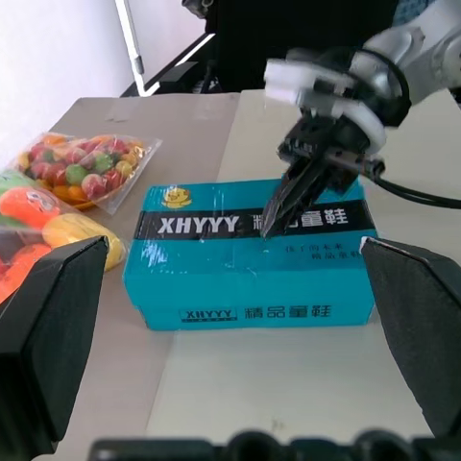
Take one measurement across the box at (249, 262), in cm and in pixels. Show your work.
Real span ~ 13.7 cm
Endpoints: (248, 182), (251, 327)
Span in the image = sqrt((251 - 248)**2 + (327 - 182)**2) = 145 px
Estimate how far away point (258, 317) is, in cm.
33.2
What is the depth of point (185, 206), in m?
0.361
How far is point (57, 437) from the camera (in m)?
0.069
